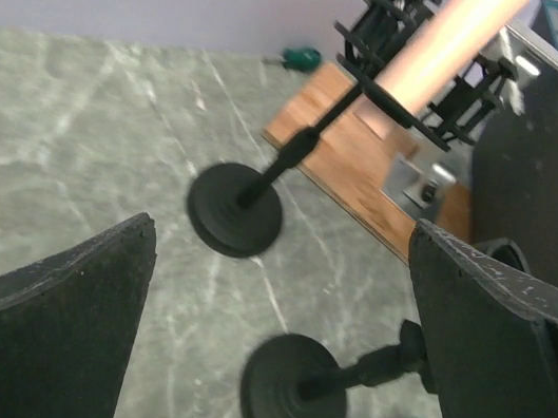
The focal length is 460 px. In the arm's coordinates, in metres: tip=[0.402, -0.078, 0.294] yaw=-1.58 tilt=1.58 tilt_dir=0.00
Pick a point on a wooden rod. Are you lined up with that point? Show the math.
Wooden rod: at (485, 7)
Spot straight below the gripper: (94, 401)
Gap right in the picture ≈ 0.089 m
Gap up in the picture ≈ 0.140 m
Picture right, in the arm's axes = (cos(yaw), sin(yaw)) = (cos(-1.58), sin(-1.58)) = (-0.009, -1.000)
Picture up, in the arm's axes = (-sin(yaw), cos(yaw)) = (1.000, -0.009)
Move = gap right · picture right + gap up · picture up = 0.089 · (-0.009, -1.000) + 0.140 · (1.000, -0.009) = (0.139, -0.090) m
Target = tip + move = (0.402, -0.078) + (0.139, -0.090) = (0.541, -0.168) m
Distance to move = √(0.139² + (-0.090)²) = 0.166 m
Lined up (within 0.02 m)? 0.166 ≥ 0.02, so no
